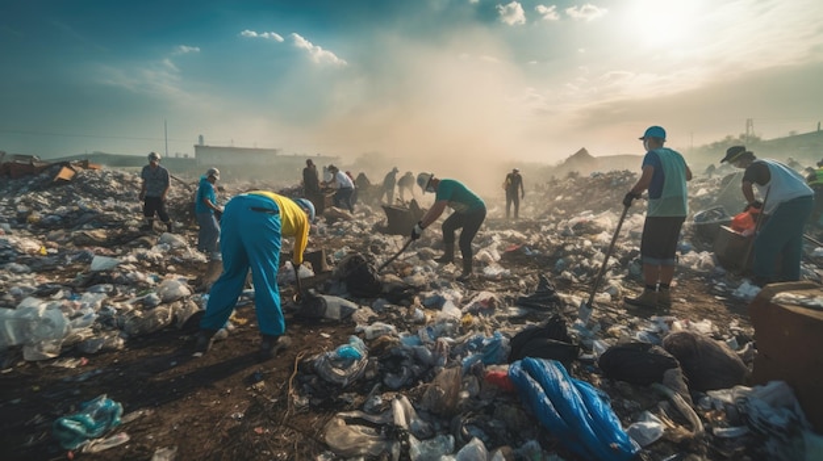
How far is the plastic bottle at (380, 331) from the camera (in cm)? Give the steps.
Opposite edges: (363, 332), (395, 327)
Physical size: about 31.5 cm
Apparent size = sqrt((395 - 363)^2 + (332 - 327)^2) = 32 px
Focal length: about 330 px
Distance from the camera = focal length * physical size / apparent size = 330 * 31.5 / 32 = 324.8 cm
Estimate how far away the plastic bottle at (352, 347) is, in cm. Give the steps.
Opposite edges: (334, 350), (366, 350)
Physical size: about 24.6 cm
Apparent size = 366 - 334 = 32 px
Distance from the camera = focal length * physical size / apparent size = 330 * 24.6 / 32 = 253.7 cm
